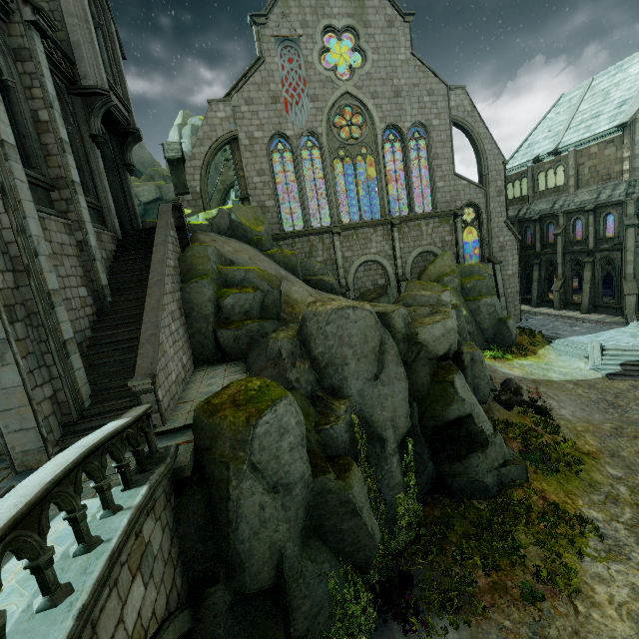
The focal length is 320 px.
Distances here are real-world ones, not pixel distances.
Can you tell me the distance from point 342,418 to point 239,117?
2214 cm

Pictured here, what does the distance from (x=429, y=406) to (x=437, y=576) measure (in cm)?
501

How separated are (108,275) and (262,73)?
18.6 metres

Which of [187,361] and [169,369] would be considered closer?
[169,369]

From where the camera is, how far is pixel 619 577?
28.8 feet

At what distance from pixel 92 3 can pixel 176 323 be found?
1596 cm

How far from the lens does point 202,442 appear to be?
7371mm

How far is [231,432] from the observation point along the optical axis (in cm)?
691

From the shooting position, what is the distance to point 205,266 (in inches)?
562

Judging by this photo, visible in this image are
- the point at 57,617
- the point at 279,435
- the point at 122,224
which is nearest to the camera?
the point at 57,617

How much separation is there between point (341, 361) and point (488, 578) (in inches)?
299

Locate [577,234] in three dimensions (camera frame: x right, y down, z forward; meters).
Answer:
(25.27, -8.36, 31.28)

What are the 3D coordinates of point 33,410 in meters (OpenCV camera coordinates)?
(-6.47, 2.07, 7.23)

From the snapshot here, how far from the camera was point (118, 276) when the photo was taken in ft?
40.3

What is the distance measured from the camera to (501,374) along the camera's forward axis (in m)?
18.3

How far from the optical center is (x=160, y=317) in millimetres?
9664

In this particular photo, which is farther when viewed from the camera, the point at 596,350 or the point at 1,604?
the point at 596,350

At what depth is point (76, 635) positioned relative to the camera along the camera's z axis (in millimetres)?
2992

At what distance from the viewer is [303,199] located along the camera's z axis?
23.8 metres

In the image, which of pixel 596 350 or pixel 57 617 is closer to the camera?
pixel 57 617

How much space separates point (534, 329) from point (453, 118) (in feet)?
58.7

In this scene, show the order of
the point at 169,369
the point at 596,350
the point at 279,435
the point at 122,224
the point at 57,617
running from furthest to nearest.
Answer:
the point at 596,350 > the point at 122,224 > the point at 169,369 > the point at 279,435 > the point at 57,617

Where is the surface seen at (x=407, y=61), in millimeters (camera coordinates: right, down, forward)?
(6681, -19514, 24156)
